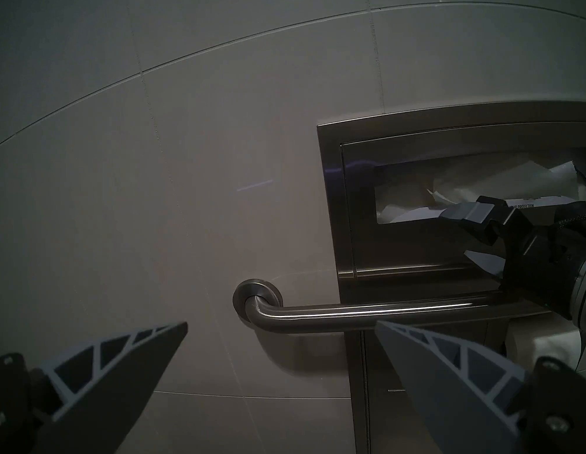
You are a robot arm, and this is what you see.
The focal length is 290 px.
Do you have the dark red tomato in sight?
No

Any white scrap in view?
Yes

